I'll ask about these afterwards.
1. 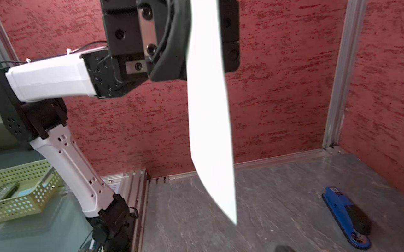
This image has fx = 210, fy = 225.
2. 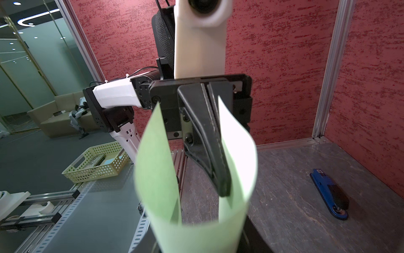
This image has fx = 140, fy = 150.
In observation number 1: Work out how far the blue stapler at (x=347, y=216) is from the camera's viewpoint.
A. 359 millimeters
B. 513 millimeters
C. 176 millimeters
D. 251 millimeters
B
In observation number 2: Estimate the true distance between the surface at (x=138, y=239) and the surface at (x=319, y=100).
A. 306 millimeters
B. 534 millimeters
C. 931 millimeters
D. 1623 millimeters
C
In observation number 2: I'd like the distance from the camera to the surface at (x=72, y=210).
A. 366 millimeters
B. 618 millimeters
B
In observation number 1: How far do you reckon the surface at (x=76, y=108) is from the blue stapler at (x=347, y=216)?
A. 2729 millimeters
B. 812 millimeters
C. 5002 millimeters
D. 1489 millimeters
B
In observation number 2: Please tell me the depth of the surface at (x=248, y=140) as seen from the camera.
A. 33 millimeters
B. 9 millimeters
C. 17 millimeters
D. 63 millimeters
D
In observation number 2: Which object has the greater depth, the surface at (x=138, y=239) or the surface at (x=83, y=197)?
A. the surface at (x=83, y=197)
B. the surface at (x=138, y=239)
A
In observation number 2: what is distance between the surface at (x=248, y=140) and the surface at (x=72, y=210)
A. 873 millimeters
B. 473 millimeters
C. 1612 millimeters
A
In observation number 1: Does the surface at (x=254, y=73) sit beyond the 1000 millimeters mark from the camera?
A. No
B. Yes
A
